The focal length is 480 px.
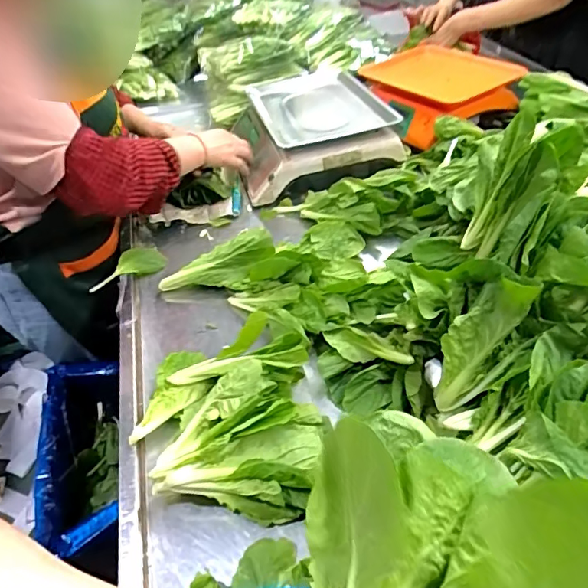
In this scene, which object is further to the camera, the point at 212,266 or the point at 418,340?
the point at 212,266

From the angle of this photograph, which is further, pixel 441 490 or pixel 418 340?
pixel 418 340

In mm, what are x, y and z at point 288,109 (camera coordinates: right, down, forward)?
(-12, -391, 1024)

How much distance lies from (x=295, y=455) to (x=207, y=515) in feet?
0.394

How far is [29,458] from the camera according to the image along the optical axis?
1566mm

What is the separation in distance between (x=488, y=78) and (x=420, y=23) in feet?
1.279

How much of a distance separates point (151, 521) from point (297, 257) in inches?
14.69

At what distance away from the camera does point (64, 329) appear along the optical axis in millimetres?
933

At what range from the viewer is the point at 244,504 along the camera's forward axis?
1.638ft

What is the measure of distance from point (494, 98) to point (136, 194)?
749mm

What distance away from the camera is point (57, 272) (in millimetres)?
835

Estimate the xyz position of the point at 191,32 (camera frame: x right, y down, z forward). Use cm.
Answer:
(-26.7, -68.2, 125.9)

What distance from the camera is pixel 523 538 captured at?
10.13 inches

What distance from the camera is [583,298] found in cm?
46.0

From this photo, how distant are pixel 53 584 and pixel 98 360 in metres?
0.770

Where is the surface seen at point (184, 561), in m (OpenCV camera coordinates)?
(-0.112, 0.272, 0.491)

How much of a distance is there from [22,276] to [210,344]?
0.384m

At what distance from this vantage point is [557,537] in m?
0.246

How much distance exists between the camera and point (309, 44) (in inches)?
46.03

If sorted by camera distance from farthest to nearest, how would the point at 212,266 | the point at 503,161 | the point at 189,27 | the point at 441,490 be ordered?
the point at 189,27, the point at 212,266, the point at 503,161, the point at 441,490

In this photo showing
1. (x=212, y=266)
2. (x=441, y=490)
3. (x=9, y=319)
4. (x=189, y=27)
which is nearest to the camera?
(x=441, y=490)

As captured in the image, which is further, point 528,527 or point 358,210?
point 358,210

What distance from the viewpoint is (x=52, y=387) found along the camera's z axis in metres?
0.943
